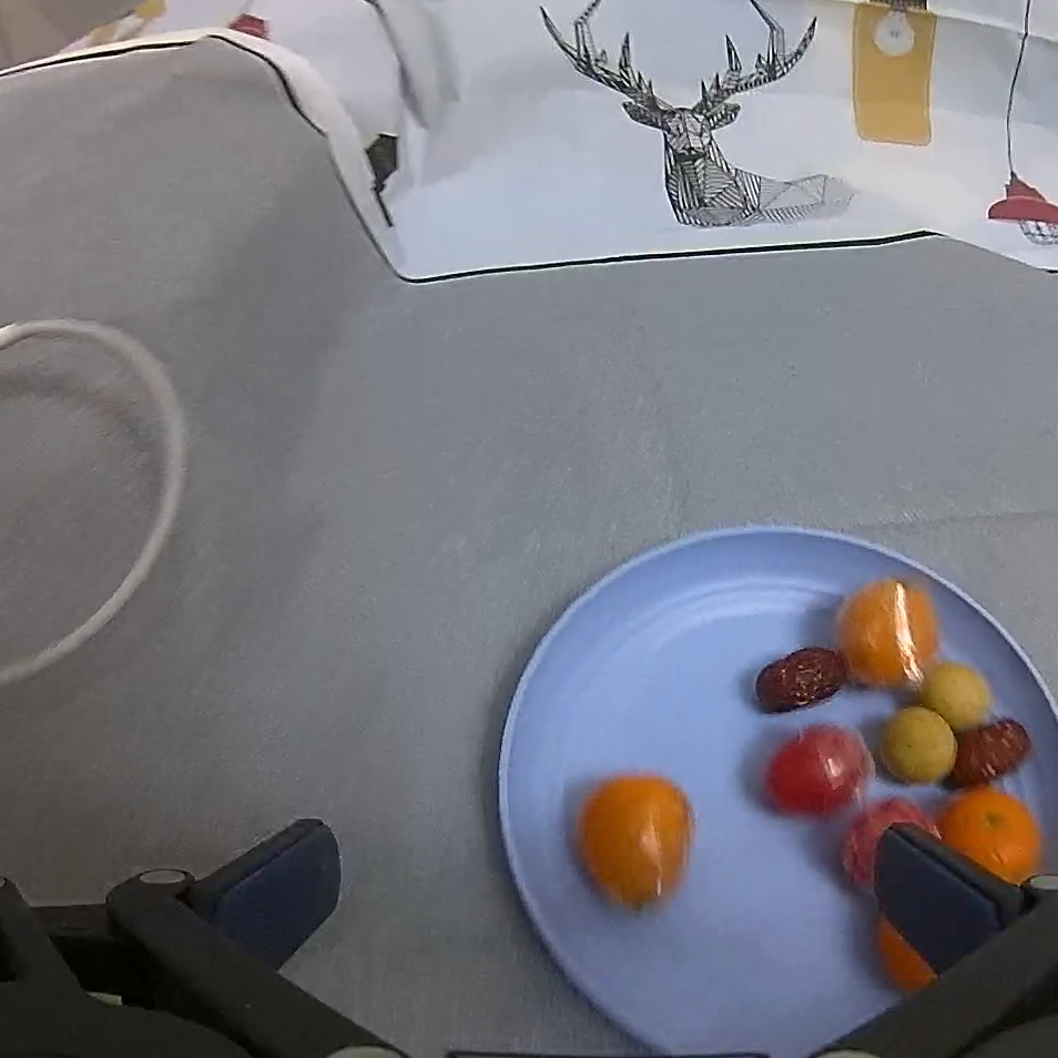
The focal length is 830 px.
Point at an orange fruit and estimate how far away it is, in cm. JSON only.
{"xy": [639, 817], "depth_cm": 23.2}
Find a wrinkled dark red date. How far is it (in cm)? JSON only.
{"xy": [805, 677], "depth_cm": 27.5}
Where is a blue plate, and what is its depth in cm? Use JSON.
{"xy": [756, 957], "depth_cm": 23.6}
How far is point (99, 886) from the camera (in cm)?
15.4
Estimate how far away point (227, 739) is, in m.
0.21
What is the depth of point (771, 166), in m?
0.47
